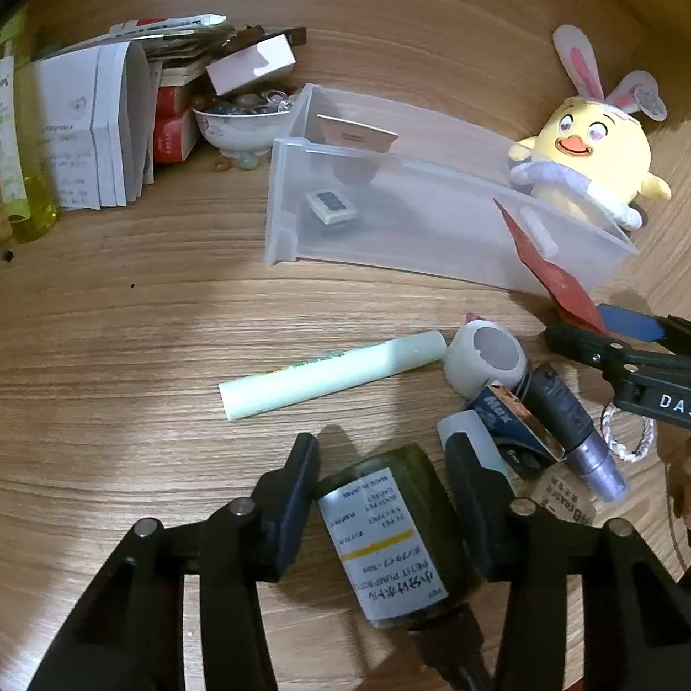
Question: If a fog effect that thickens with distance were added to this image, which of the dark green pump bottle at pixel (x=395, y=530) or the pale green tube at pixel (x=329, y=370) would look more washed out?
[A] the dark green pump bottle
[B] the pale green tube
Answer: B

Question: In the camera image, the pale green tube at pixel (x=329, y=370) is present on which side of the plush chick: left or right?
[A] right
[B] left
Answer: B

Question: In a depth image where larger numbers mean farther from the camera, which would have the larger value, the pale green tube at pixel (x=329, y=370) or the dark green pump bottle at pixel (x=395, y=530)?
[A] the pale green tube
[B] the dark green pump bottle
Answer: A

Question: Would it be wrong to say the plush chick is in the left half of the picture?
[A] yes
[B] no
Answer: A

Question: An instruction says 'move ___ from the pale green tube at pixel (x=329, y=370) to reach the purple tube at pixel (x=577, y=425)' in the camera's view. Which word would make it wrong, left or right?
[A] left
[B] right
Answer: A

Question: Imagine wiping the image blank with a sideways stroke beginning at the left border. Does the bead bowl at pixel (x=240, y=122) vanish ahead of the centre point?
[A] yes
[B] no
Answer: A

